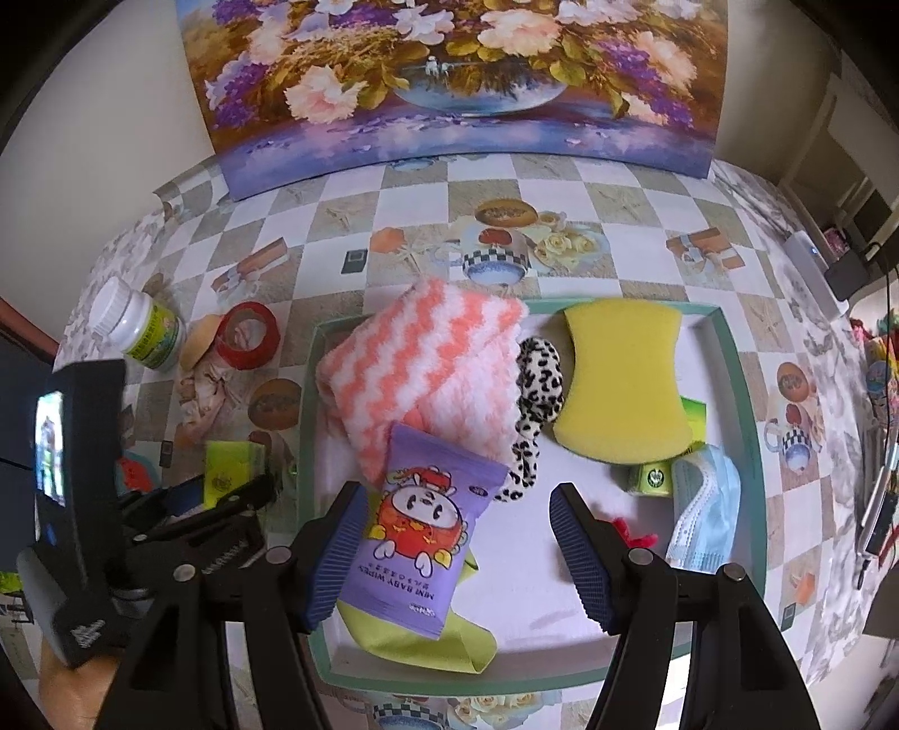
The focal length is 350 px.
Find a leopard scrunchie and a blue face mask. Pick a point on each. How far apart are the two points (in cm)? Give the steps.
Leopard scrunchie: pixel (534, 405), depth ≈ 18.2 cm
Blue face mask: pixel (702, 505), depth ≈ 15.2 cm
Gap in the image plane ≈ 11.3 cm
Depth gap = 18.2 − 15.2 = 3.0 cm
Total distance = √(gap in the image plane² + depth gap²) = √(11.3² + 3.0²) = 11.7 cm
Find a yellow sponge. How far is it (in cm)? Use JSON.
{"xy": [621, 376], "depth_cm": 17.5}
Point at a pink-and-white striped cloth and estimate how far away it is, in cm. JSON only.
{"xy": [426, 370], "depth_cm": 15.2}
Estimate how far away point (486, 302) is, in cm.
14.9
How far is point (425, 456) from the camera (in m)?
0.173
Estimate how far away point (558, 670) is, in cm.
15.6
